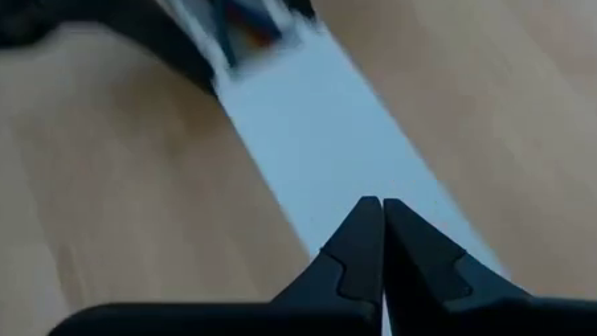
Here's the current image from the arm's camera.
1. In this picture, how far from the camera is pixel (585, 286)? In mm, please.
176 mm
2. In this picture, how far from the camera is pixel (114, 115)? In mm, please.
247 mm
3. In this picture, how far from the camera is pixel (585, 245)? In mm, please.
179 mm
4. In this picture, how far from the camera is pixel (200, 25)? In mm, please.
191 mm
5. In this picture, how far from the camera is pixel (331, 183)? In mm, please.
162 mm
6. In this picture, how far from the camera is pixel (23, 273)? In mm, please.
234 mm
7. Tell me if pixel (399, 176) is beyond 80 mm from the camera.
yes
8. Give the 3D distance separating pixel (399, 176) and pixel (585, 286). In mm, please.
99 mm
